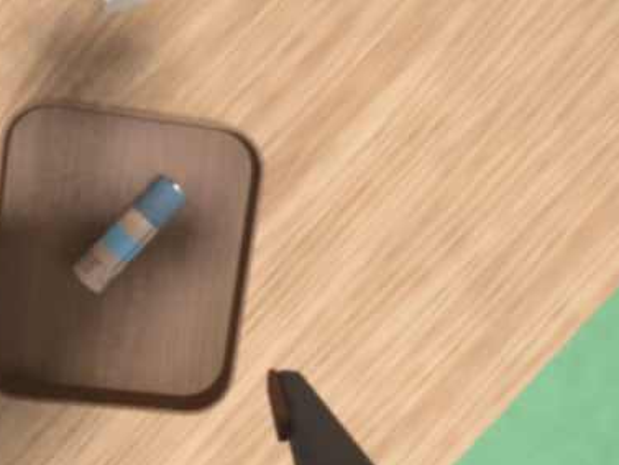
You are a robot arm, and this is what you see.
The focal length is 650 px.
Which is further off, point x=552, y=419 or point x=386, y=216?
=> point x=552, y=419
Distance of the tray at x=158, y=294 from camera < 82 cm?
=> yes
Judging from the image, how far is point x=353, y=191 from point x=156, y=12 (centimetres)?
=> roughly 14.0 cm
